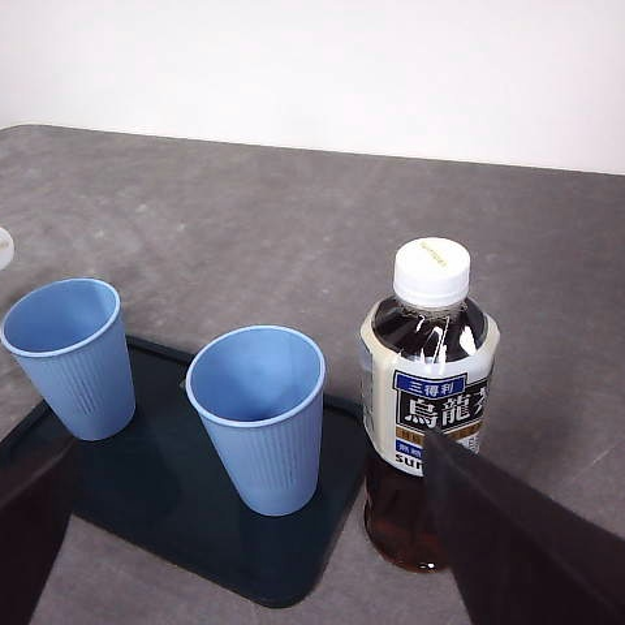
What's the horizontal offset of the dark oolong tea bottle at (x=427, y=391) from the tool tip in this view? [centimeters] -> Right by 7.7 centimeters
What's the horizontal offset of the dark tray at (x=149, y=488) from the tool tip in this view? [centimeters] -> Left by 7.2 centimeters
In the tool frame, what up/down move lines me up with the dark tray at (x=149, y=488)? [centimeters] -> Down by 19.6 centimeters
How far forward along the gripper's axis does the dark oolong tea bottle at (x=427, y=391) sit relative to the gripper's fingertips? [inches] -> 4.8 inches
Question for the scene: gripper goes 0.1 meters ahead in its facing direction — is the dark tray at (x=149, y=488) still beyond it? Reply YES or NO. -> YES
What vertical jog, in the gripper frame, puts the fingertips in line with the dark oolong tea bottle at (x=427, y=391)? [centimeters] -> Down by 5.3 centimeters
